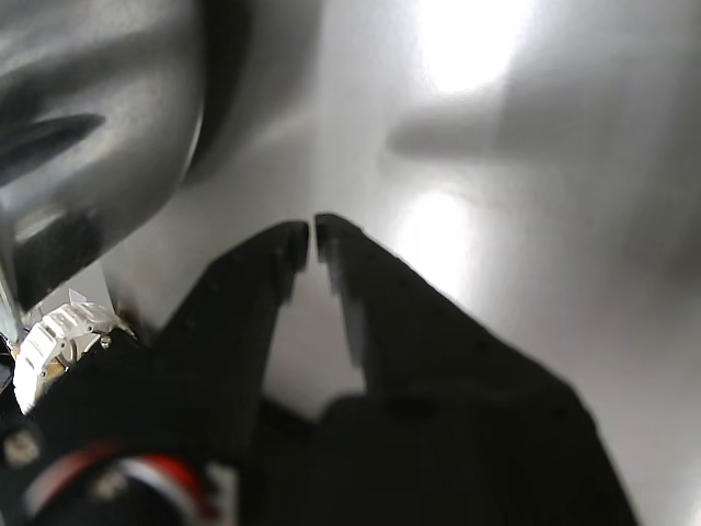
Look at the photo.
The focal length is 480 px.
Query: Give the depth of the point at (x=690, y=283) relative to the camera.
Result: 10.1 cm, roughly.
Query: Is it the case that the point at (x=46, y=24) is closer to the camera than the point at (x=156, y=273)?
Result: Yes
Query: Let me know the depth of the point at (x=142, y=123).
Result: The camera is 12.4 cm from the point at (x=142, y=123).
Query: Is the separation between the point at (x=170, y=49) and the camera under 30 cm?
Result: Yes
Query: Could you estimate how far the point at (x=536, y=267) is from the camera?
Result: It's 13.1 cm away.
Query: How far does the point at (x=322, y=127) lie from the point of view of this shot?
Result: Around 14.7 cm.
